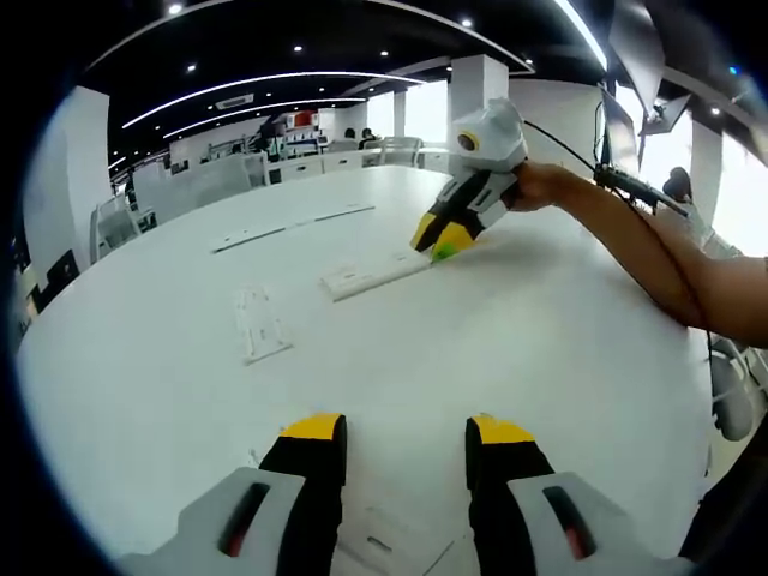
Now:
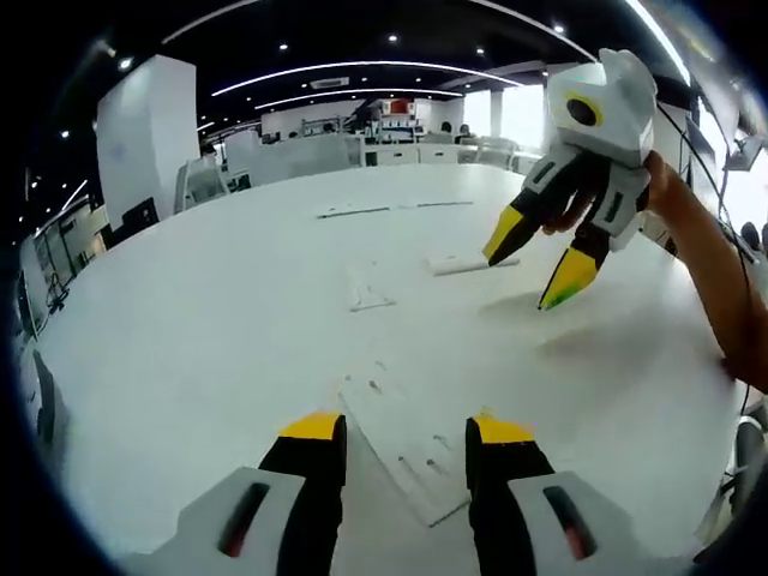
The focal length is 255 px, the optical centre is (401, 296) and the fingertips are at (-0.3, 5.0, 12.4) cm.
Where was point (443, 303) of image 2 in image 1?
[347, 332]
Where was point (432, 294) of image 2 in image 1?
[333, 323]
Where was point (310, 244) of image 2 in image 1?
[206, 284]
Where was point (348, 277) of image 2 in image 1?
[237, 316]
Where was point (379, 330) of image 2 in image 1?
[278, 382]
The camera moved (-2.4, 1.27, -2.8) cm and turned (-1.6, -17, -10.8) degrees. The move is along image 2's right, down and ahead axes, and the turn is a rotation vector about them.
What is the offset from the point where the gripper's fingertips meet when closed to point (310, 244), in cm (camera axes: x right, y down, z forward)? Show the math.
Match in image 1: (206, 284)
Lens distortion: too large to triangulate
Depth by eye ≈ 31.4 cm
Right of the camera ≈ -12.0 cm
Down from the camera ≈ -6.9 cm
From the fingertips = (right, down, depth) − fingertips = (-12.0, -6.9, 31.4) − (-0.3, 5.0, 12.4) = (-11.7, -11.9, 19.0) cm
Between the fingers? no
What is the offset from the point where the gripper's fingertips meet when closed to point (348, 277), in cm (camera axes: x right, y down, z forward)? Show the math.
Match in image 1: (237, 316)
Lens distortion: too large to triangulate
Depth by eye ≈ 24.5 cm
Right of the camera = (x − centre x) × depth / focal length = (348 − 401) × 24.5 / 255 = -5.1 cm
Down from the camera = (y − centre y) × depth / focal length = (277 − 296) × 24.5 / 255 = -1.8 cm
From the fingertips = (right, down, depth) − fingertips = (-5.1, -1.8, 24.5) − (-0.3, 5.0, 12.4) = (-4.8, -6.8, 12.1) cm
Between the fingers? no
